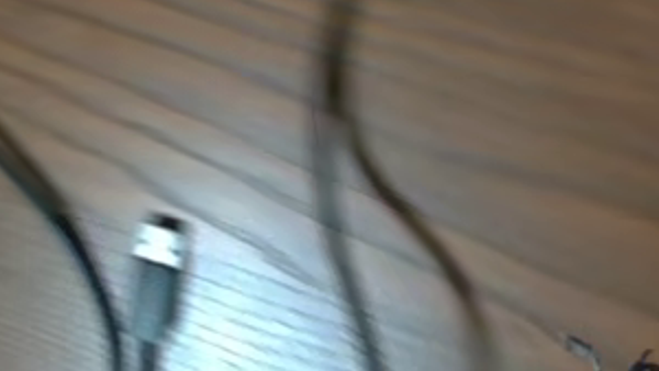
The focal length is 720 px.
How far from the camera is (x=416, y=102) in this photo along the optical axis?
204mm

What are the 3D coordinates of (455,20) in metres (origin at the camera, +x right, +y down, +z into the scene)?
(0.033, -0.044, 0.197)

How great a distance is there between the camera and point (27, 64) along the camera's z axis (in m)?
0.218

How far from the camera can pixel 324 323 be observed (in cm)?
22.7

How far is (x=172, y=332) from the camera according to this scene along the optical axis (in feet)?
0.776

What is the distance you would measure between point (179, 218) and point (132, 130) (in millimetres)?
32

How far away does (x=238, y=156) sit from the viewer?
0.710ft

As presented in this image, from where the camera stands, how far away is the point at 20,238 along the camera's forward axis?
0.236 meters

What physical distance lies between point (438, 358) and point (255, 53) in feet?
0.354

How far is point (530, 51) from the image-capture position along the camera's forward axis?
19.6cm

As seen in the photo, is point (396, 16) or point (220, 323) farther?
point (220, 323)

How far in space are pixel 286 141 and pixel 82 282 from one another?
8.9 cm

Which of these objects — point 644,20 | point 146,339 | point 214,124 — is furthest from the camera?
point 146,339

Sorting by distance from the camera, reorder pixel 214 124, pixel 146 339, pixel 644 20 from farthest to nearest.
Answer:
pixel 146 339, pixel 214 124, pixel 644 20

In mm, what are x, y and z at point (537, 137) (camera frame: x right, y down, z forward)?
(55, -13, 202)

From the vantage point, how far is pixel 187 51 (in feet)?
0.688

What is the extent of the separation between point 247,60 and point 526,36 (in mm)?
76

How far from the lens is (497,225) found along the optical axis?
8.28 inches

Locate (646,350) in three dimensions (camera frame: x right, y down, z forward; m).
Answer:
(0.089, 0.047, 0.214)

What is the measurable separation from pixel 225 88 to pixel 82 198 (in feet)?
0.206

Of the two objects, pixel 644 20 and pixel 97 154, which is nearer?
pixel 644 20

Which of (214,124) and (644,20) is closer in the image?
(644,20)
